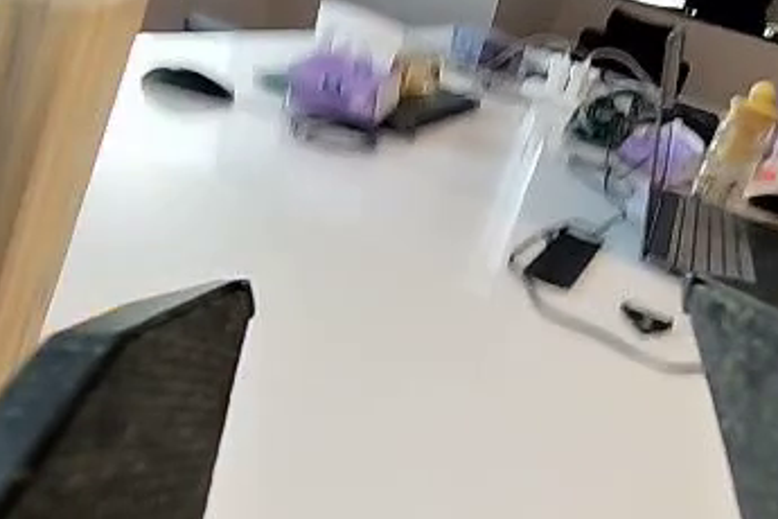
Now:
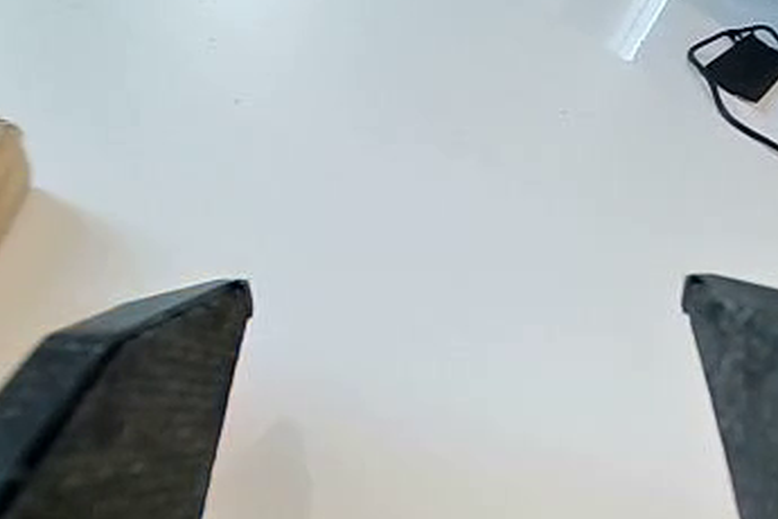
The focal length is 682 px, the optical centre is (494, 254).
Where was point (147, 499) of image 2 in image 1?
on the gripper
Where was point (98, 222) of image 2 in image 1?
out of view
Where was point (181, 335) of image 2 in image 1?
on the gripper
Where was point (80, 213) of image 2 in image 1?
out of view
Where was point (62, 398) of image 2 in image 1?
on the gripper
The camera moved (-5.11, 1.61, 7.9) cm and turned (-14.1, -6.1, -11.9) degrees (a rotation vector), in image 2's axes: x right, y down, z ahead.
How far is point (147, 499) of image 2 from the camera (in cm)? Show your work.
Same point in image 1: it moves with the camera, so can't triangulate
Depth ≈ 7.3 cm
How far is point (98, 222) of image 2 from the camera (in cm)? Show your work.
Same point in image 1: out of view, so can't triangulate
Depth ≈ 20.0 cm
